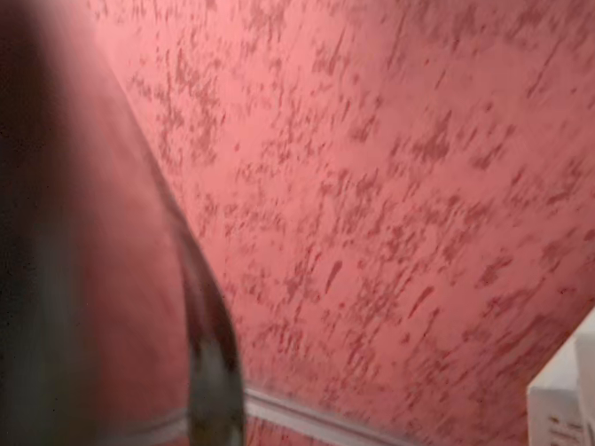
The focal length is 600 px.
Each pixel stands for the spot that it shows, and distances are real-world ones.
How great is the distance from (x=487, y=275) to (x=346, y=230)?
128 mm

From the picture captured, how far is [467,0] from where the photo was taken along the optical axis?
37.7cm

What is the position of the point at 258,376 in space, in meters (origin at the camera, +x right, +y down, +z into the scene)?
(-0.064, 0.215, 0.894)

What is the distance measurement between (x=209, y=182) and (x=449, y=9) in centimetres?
25.1

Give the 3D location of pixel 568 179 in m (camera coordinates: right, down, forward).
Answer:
(0.182, -0.027, 0.469)

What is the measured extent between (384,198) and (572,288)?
179mm

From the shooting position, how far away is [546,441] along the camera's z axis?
56.9 cm

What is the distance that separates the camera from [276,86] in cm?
44.8

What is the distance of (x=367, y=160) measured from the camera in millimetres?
490

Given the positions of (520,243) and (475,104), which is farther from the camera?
(520,243)

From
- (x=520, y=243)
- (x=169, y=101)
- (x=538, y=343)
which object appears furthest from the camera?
(x=538, y=343)

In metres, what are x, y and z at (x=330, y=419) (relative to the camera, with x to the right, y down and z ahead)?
(0.042, 0.276, 0.916)

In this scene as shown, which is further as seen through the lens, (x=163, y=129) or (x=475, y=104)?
(x=163, y=129)

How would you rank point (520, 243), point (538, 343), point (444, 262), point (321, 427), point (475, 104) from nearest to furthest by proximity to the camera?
point (475, 104) < point (520, 243) < point (444, 262) < point (538, 343) < point (321, 427)

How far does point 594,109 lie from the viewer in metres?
0.421

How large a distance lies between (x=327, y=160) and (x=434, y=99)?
97mm

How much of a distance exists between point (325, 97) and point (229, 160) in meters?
0.112

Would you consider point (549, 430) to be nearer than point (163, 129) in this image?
No

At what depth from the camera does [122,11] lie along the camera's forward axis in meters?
0.420

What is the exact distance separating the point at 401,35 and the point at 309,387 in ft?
1.903

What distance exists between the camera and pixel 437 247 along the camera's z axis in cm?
55.7

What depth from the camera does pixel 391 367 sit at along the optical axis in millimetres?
758

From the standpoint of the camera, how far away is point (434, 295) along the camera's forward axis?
0.618 meters
